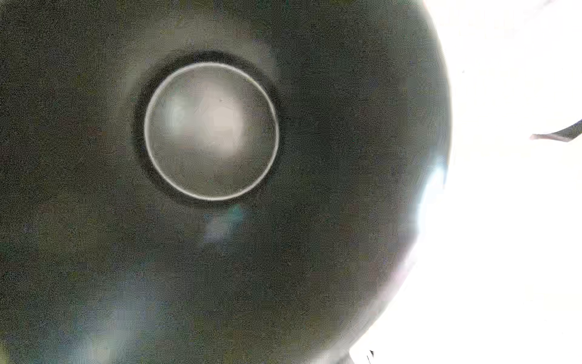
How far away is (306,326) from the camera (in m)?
0.064

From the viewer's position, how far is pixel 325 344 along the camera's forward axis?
6.1 cm

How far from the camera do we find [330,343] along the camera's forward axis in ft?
0.198

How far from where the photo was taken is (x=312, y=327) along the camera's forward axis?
66 millimetres

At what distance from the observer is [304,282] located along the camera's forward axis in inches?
3.16
